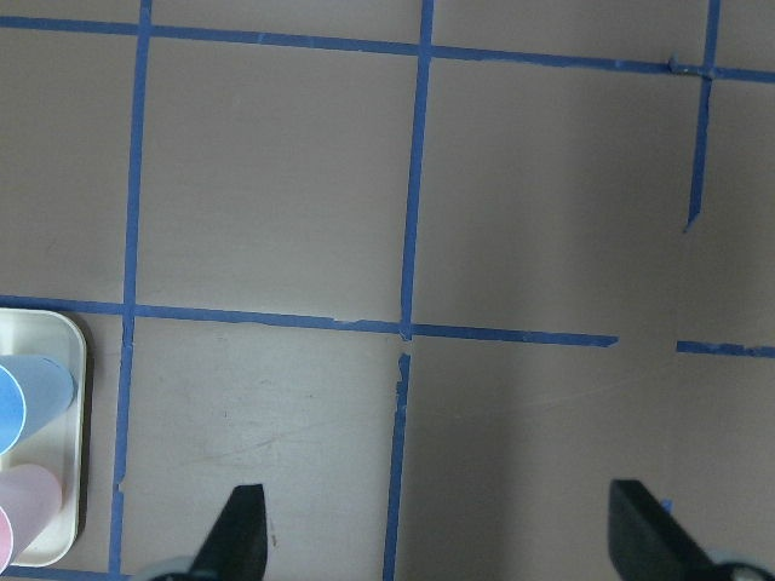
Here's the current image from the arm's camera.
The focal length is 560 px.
**Question:** Does the IKEA cup at <36, 386> sit on the left-hand side of the gripper in this picture? Answer yes or no.
**Answer:** yes

**Question:** How far is it, along the gripper's heading, from the fingertips to the IKEA cup at <36, 386>? In m, please.
**Answer:** 0.255 metres

